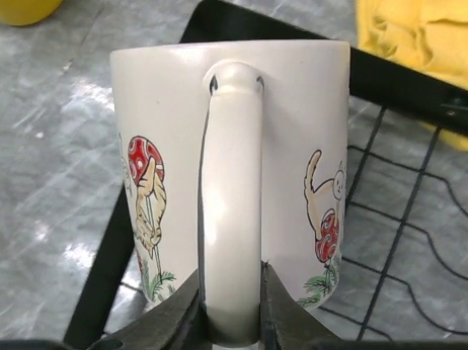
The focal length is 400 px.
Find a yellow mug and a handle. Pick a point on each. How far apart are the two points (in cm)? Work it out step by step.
Yellow mug: at (15, 3), depth ≈ 27.4 cm
Handle: at (232, 142), depth ≈ 10.8 cm
Gap in the image plane ≈ 20.6 cm
Depth gap = 27.4 - 10.8 = 16.6 cm
Straight-line distance = √(gap in the image plane² + depth gap²) = √(20.6² + 16.6²) = 26.5 cm
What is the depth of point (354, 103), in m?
0.28
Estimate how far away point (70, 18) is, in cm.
30.2
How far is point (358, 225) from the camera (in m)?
0.28
